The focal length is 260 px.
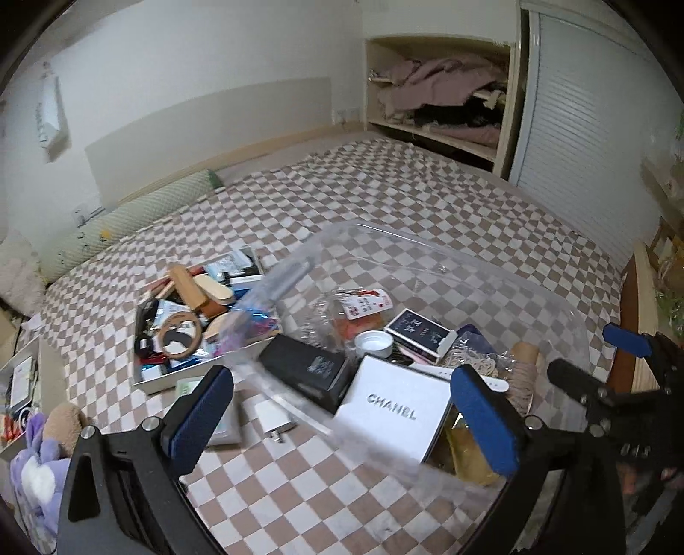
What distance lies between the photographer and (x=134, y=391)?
0.377 m

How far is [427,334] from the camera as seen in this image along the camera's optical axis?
0.341 meters

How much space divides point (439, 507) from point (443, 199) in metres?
0.815

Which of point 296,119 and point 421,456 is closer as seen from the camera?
point 421,456

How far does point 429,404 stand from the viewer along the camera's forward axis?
235mm

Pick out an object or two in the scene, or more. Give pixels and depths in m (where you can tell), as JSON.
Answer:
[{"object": "white CHANEL box", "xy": [393, 410], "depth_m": 0.246}, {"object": "white charger", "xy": [273, 420], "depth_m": 0.343}, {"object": "white tray", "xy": [150, 384], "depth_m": 0.361}, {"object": "black box", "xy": [308, 371], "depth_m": 0.263}, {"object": "pale packet", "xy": [226, 422]}]

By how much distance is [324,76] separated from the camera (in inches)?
37.86

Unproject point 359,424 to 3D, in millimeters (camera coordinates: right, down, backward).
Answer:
(20, 138, -250)

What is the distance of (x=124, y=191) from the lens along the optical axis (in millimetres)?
749

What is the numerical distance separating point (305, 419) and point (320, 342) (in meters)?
0.128

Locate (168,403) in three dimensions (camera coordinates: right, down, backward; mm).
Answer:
(-310, 200, -371)

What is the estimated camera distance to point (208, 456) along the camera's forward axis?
0.313 metres

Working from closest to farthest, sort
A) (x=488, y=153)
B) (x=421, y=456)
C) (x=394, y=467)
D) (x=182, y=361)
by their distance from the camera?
(x=394, y=467) → (x=421, y=456) → (x=182, y=361) → (x=488, y=153)

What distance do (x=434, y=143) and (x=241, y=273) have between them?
1.111m

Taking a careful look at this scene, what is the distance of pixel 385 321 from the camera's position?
376 millimetres

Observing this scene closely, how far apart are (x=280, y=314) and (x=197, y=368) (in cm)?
21.3

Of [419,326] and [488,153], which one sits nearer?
[419,326]

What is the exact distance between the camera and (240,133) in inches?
37.25
